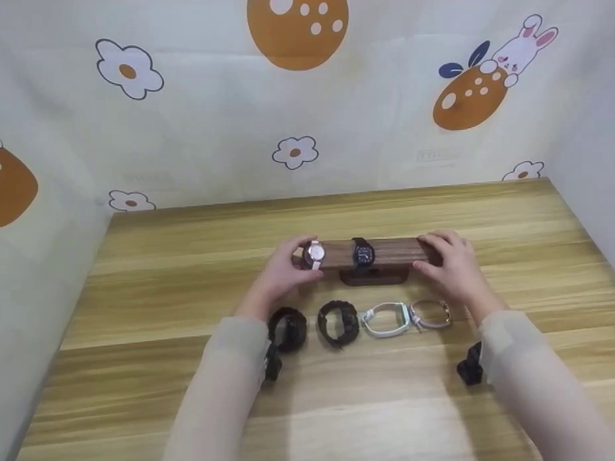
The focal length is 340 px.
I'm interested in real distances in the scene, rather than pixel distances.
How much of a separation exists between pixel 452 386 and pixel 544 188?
1.673 ft

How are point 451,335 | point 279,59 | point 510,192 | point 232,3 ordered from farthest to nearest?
point 510,192 > point 451,335 > point 279,59 > point 232,3

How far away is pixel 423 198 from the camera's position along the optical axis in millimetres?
737

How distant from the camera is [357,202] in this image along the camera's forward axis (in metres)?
0.75

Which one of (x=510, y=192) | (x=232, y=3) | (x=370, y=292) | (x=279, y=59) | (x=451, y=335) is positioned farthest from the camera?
(x=510, y=192)

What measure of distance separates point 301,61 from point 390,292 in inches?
16.19

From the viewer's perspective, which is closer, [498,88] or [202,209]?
[498,88]

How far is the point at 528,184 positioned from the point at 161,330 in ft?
2.67

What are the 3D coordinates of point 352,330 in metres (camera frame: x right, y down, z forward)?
(0.071, 0.158, 0.544)

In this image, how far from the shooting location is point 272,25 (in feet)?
1.48

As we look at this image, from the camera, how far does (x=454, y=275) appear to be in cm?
50.4

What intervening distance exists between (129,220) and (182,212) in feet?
0.38

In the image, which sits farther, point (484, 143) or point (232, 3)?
point (484, 143)

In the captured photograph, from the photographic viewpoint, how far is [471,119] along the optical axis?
0.62 meters

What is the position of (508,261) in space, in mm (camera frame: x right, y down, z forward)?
(385, 60, 633)

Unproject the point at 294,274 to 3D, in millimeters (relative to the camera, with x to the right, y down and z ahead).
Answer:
(-20, 69, 545)

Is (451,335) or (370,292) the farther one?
(370,292)

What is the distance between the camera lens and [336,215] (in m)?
0.73

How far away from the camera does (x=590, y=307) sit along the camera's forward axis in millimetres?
559

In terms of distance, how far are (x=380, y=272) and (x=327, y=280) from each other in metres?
0.10

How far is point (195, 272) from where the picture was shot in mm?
663

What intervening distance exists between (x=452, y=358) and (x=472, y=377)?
0.287 feet

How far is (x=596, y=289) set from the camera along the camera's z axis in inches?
22.79
